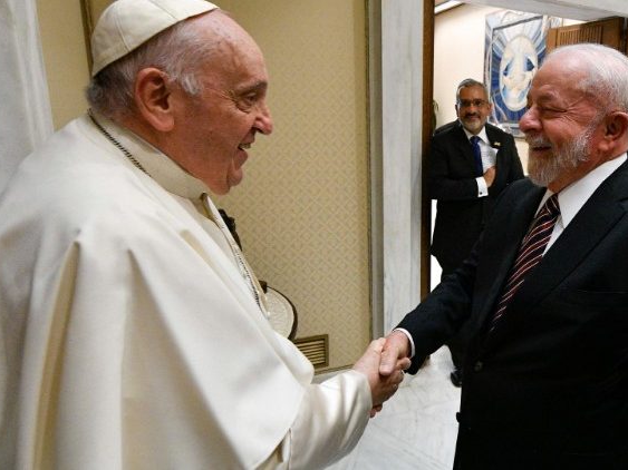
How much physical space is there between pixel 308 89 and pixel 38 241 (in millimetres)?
2106

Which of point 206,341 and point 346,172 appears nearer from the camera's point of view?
point 206,341

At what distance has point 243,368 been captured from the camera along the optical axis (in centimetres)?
85

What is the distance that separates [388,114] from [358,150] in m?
0.27

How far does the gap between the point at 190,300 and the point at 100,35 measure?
1.88 ft

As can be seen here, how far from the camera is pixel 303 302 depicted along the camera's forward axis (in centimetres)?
299

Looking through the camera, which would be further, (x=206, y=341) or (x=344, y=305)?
(x=344, y=305)

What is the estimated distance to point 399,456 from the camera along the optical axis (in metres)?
2.59

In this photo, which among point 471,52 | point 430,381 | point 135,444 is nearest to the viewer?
point 135,444

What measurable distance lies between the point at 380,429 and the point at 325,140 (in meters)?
1.71

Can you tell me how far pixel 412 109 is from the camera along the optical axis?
9.40 ft

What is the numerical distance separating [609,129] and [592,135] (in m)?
0.05

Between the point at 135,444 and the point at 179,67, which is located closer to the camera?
the point at 135,444

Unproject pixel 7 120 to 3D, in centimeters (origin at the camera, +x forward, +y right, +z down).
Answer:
(135, -80, -30)

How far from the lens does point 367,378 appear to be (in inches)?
47.2

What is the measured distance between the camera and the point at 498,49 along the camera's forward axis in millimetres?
7689

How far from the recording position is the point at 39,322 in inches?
29.9

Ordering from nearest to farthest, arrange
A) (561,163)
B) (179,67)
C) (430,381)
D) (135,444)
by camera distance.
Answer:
(135,444), (179,67), (561,163), (430,381)

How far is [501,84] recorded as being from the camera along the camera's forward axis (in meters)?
7.65

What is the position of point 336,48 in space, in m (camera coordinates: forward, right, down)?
(2.70, 0.13, -1.04)

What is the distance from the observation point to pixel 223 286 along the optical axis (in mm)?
871

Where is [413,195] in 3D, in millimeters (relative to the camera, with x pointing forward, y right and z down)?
(3034, 630, -250)

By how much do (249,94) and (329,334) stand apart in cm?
227
